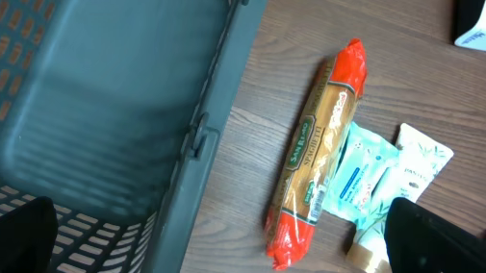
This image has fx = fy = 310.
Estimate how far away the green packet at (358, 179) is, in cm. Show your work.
Actual span ≈ 12.3 cm
Endpoints: (342, 217), (377, 135)
Span in pixels = √((377 − 342)² + (217 − 135)²) = 89 px
Distance from the camera = focal length × actual span ÷ span in pixels = 310 × 12.3 ÷ 89 = 42.8 cm
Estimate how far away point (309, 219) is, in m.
0.380
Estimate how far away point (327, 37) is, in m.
0.482
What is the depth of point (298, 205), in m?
0.383
